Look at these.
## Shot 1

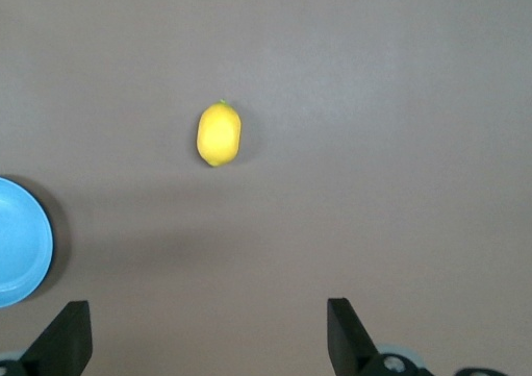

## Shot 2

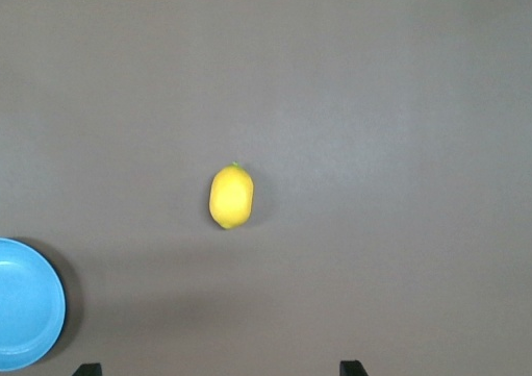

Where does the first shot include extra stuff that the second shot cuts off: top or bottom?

bottom

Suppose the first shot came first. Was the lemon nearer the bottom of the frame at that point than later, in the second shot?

no

